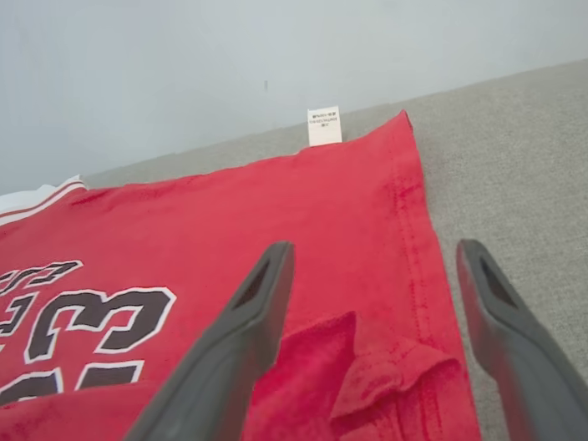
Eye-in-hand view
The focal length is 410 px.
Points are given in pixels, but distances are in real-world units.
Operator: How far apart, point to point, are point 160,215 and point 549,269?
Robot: 245 mm
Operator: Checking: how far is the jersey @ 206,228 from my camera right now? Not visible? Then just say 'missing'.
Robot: 270 mm
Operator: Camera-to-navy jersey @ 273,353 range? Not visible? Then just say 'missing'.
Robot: missing
